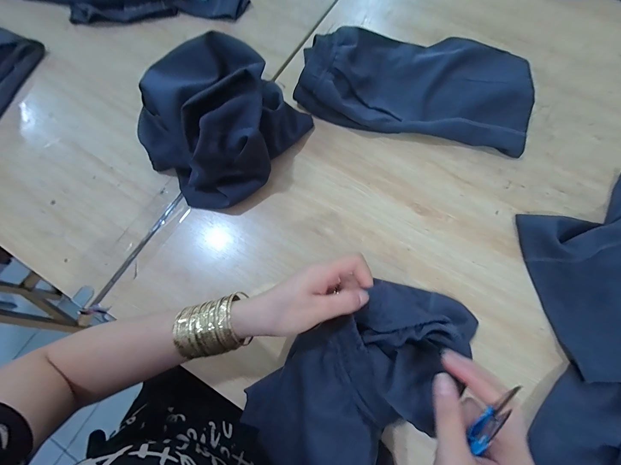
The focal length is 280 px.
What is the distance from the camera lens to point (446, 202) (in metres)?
0.42

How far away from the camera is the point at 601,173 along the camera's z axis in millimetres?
424

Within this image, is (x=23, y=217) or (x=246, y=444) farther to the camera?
(x=23, y=217)

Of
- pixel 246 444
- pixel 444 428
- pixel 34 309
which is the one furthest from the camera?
pixel 34 309

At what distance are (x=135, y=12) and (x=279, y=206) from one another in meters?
0.50

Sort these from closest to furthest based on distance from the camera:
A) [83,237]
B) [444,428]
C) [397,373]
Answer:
[444,428], [397,373], [83,237]

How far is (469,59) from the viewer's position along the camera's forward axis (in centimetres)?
44.8

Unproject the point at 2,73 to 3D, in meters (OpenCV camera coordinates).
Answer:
(-0.546, -0.283, 0.490)

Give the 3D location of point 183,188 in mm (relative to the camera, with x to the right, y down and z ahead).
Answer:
(-193, -68, 420)

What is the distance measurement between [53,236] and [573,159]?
0.82m

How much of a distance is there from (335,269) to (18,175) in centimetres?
53.5

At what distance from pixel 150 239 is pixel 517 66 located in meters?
0.63

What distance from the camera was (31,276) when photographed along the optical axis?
100.1 centimetres

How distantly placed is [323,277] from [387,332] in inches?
3.00

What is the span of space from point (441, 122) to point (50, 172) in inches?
24.70

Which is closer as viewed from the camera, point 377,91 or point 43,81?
point 377,91

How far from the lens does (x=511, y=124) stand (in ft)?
1.40

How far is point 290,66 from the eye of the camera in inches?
19.47

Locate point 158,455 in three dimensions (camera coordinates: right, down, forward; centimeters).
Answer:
(-10.7, 15.7, 19.4)

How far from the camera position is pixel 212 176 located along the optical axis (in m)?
0.40

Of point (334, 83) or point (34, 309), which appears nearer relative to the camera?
point (334, 83)

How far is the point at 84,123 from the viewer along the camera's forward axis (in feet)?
1.59

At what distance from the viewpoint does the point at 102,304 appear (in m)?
0.38
